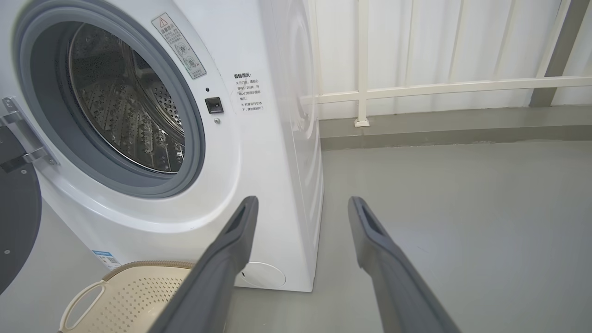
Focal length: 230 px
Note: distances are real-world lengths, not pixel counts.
Q1. Distance from the spot at 100,169 to the spot at 68,78?
A1. 17.5 cm

Q2. depth from camera for the spot at 100,169
A2. 43.4 cm

Q3. Need to know how much deeper the spot at 68,78 is than the spot at 137,14.
A3. 13.0 cm

Q4. Judge whether the spot at 284,116 lies more than 20 cm away from the camera. (Y/N)
A4. Y

